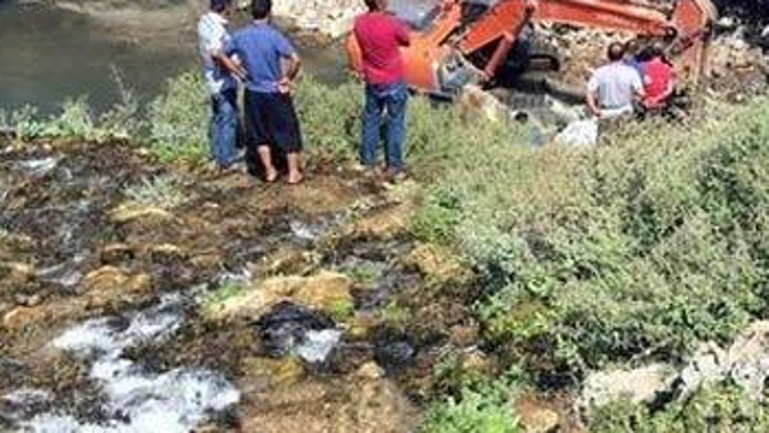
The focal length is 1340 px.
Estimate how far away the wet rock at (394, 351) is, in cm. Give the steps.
Edge pixels: (373, 352), (416, 352)
Physical span ≈ 28.7 cm
Span in pixels = 416 - 373 = 43 px
Depth = focal length · physical span / span in pixels = 1340 · 28.7 / 43 = 894.4 cm
